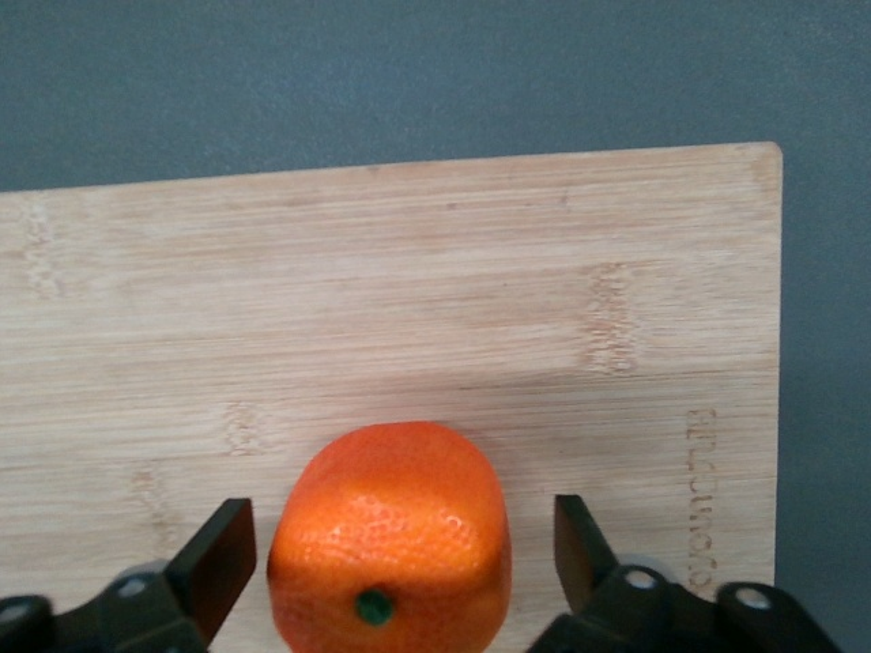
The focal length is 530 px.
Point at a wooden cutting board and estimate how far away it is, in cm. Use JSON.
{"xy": [573, 309], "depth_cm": 17.0}
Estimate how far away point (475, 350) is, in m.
0.172
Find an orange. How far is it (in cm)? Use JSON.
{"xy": [391, 551], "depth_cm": 12.4}
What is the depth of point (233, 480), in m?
0.180
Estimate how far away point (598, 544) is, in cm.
12.0
